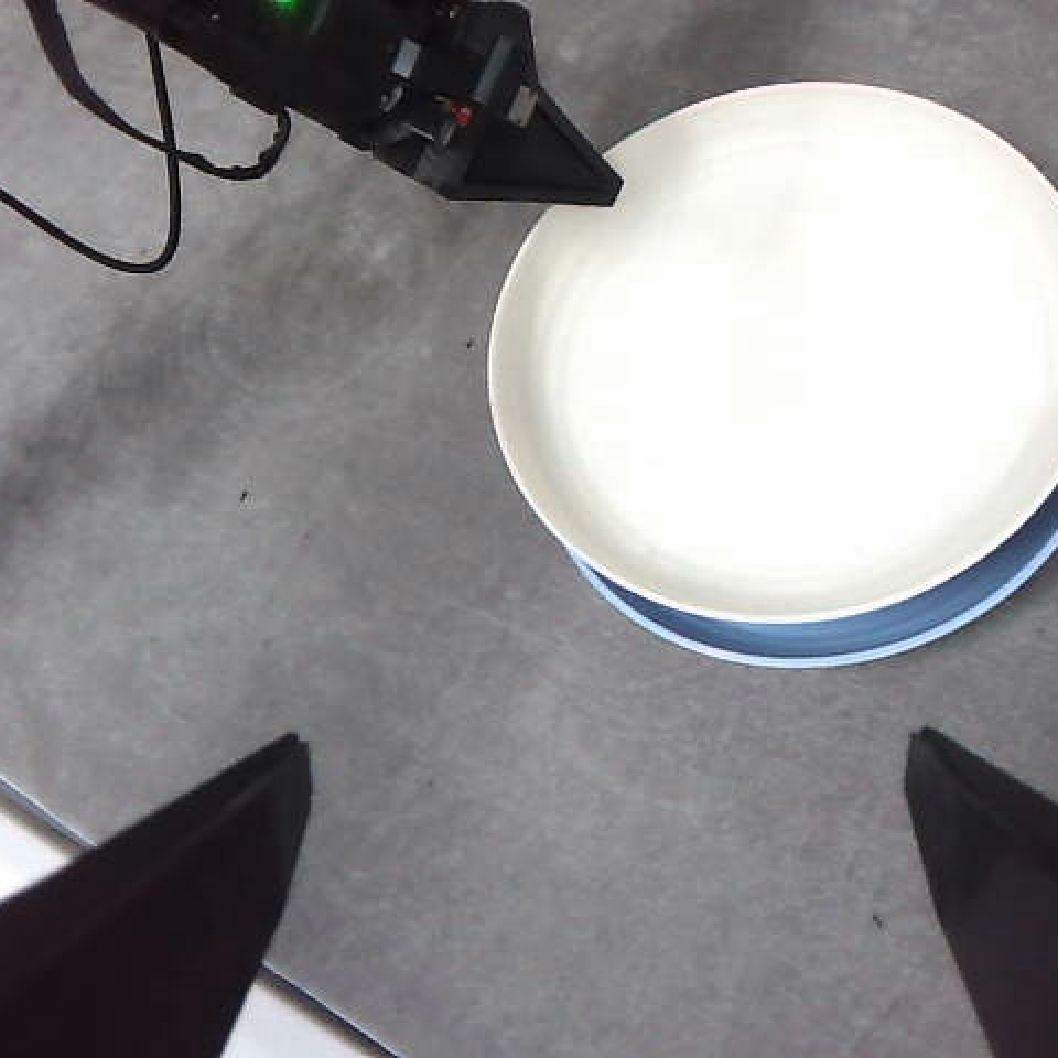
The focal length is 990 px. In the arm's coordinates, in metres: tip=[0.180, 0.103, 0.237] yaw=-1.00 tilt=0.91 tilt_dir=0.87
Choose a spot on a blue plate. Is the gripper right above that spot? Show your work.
Blue plate: pixel (891, 629)
Going straight down, the gripper lands at: (851, 939)
Gap right in the image ~ 0.025 m
Gap up in the image ~ 0.089 m
Image right, in the arm's axes = (cos(yaw), sin(yaw)) = (cos(-1.00), sin(-1.00)) = (0.540, -0.841)
Image up, in the arm's axes = (-sin(yaw), cos(yaw)) = (0.841, 0.540)
Move = gap right * image right + gap up * image up = 0.025 * (0.540, -0.841) + 0.089 * (0.841, 0.540) = (0.088, 0.027) m
Goal = tip + move = (0.180, 0.103) + (0.088, 0.027) = (0.268, 0.130) m
Length of the move = sqrt(0.088**2 + 0.027**2) = 0.092 m
Lined up (within 0.02 m)? 0.092 >= 0.02, so no
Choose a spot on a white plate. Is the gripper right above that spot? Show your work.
White plate: pixel (794, 380)
Going straight down, the gripper lands at: (851, 939)
Gap right in the image ~ 0.002 m
Gap up in the image ~ 0.189 m
Image right, in the arm's axes = (cos(yaw), sin(yaw)) = (cos(-1.00), sin(-1.00)) = (0.540, -0.841)
Image up, in the arm's axes = (-sin(yaw), cos(yaw)) = (0.841, 0.540)
Move = gap right * image right + gap up * image up = 0.002 * (0.540, -0.841) + 0.189 * (0.841, 0.540) = (0.160, 0.100) m
Goal = tip + move = (0.180, 0.103) + (0.160, 0.100) = (0.340, 0.203) m
Length of the move = sqrt(0.160**2 + 0.100**2) = 0.189 m
Lined up (within 0.02 m)? 0.189 >= 0.02, so no
